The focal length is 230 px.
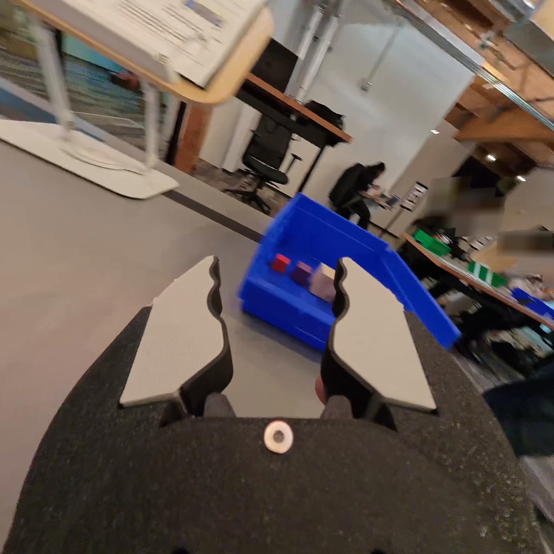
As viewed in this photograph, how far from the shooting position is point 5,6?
3.64 m

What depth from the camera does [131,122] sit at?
11.438 ft

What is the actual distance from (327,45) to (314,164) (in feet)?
9.40

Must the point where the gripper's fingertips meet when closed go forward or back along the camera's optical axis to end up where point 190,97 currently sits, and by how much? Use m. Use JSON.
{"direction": "forward", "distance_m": 0.161}

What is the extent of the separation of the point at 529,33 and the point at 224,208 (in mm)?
3609

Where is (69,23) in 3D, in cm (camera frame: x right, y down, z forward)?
(-24.6, -30.1, 27.6)

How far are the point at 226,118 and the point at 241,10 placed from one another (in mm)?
3735

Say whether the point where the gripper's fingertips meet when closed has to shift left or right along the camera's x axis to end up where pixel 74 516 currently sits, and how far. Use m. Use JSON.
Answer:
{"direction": "left", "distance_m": 0.035}

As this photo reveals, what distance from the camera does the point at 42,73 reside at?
335.1cm

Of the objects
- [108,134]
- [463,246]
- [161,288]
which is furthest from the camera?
[463,246]

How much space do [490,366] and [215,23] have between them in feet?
11.61

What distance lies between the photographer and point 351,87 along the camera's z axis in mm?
3650

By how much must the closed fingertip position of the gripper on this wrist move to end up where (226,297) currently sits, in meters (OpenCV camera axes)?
(-0.060, 0.035, 0.126)

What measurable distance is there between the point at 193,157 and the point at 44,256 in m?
2.74

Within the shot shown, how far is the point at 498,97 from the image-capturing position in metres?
4.50

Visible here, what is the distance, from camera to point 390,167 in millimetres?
4179

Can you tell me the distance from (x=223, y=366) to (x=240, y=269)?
0.27 m

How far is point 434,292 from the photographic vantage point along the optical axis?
258.2 cm

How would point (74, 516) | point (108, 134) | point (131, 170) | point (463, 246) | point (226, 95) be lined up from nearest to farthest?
point (74, 516)
point (226, 95)
point (131, 170)
point (108, 134)
point (463, 246)

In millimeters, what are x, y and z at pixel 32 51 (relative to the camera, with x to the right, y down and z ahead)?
(-3832, -3529, 3638)

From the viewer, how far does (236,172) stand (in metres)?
4.26

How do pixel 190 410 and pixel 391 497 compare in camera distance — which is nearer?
pixel 391 497

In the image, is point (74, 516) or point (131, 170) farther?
point (131, 170)

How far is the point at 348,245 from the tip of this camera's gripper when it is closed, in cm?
36.7

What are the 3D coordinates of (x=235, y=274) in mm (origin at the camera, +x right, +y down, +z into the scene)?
(-56, -3, 317)

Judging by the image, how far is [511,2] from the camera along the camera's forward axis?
2048 mm

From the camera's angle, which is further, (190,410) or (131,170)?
(131,170)
